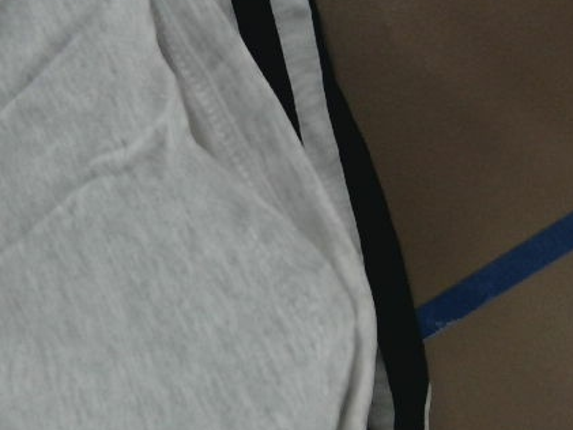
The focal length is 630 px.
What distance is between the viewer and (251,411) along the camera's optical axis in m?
0.196

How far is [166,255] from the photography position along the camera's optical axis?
20.2 cm

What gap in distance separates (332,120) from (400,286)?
2.19 inches

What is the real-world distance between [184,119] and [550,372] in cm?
13.7

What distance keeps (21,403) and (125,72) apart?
0.116m

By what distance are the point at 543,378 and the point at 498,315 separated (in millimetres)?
24

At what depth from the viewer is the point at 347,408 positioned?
0.188 metres

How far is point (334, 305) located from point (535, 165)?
0.240 ft

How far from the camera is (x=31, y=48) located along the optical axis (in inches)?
7.90

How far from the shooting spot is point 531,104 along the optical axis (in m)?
0.188

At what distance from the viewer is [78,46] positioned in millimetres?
198

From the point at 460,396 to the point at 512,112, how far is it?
90mm

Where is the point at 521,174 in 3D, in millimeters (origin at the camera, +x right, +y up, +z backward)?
(70, 12, -191)

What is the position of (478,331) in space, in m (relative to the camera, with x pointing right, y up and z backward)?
(0.059, -0.036, -0.199)

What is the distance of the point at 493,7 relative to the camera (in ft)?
0.606

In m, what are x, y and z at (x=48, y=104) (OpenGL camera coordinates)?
(-0.078, 0.036, -0.202)

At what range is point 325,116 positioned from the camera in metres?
0.194

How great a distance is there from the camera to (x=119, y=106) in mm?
198
